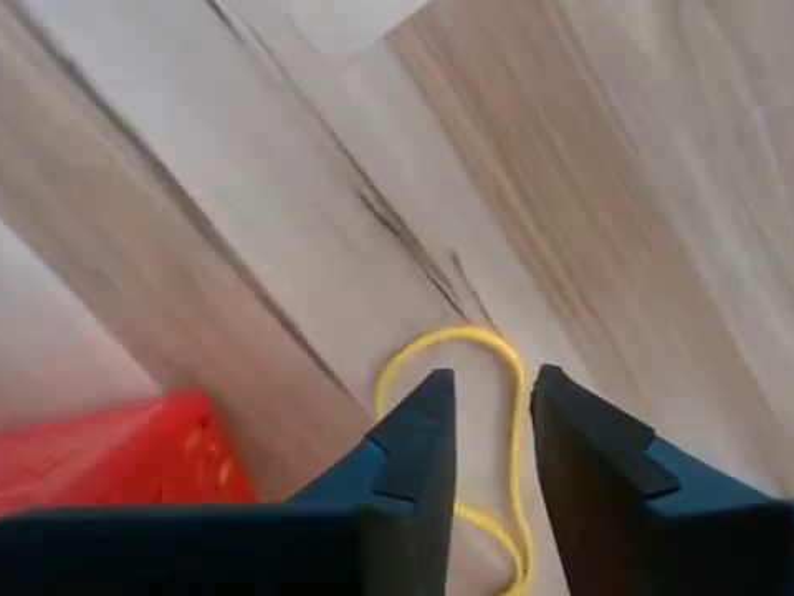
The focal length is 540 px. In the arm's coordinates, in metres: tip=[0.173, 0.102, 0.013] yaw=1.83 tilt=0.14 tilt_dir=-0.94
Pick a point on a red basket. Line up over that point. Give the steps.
Red basket: at (60, 456)
Going straight down, the gripper lands at: (506, 341)
Error right in the image ≈ -0.091 m
Error up in the image ≈ -0.014 m
Image right, in the arm's axes = (cos(yaw), sin(yaw)) = (cos(1.83), sin(1.83)) = (-0.256, 0.967)
Image up, in the arm's axes = (-sin(yaw), cos(yaw)) = (-0.967, -0.256)
Move = error right · image right + error up · image up = -0.091 · (-0.256, 0.967) + (-0.014) · (-0.967, -0.256) = (0.037, -0.084) m
Goal = tip + move = (0.173, 0.102) + (0.037, -0.084) = (0.210, 0.018) m
Distance to move = √(0.037² + (-0.084)²) = 0.092 m
Lined up before moving (within 0.02 m)? 0.092 ≥ 0.02, so no
